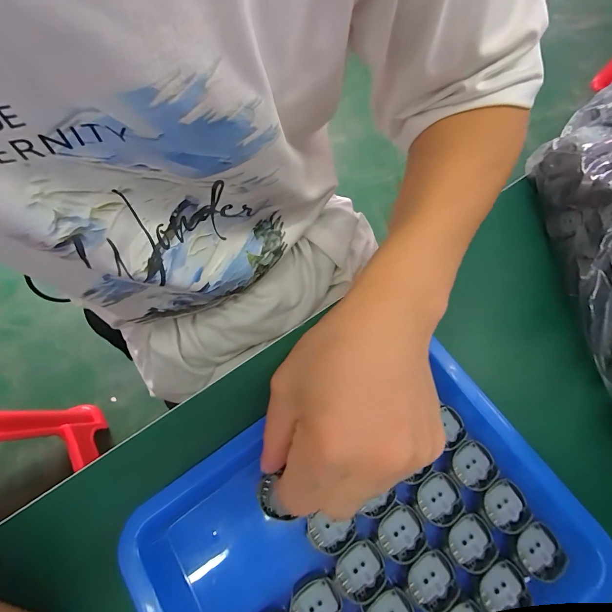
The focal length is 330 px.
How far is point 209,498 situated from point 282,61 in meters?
0.253

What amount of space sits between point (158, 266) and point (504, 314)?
295 mm

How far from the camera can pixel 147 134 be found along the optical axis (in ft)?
0.562

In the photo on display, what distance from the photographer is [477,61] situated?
205mm

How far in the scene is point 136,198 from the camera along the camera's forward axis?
8.48 inches

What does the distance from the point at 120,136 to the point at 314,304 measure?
237 mm

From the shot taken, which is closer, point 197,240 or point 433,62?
point 433,62

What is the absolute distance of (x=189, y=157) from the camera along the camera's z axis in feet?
0.627

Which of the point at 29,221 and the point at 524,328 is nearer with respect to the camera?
the point at 29,221

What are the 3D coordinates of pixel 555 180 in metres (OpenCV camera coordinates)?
(0.202, -0.101, 0.268)

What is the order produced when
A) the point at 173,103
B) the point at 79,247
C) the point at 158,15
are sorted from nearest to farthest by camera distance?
the point at 158,15 → the point at 173,103 → the point at 79,247

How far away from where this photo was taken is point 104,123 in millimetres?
164

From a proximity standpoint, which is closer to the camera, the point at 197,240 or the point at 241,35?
the point at 241,35

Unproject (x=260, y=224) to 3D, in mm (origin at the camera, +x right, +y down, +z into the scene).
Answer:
(-41, -74, 298)

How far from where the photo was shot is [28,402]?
0.874 meters

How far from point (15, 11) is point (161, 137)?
0.065 metres

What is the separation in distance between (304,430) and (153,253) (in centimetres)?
16.9

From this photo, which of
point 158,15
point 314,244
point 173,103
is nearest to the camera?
point 158,15

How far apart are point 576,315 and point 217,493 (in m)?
0.277

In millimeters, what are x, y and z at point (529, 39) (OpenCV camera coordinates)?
(139, -166, 206)

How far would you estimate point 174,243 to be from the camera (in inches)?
9.73

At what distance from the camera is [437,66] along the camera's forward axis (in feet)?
0.668

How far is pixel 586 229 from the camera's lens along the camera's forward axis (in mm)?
246
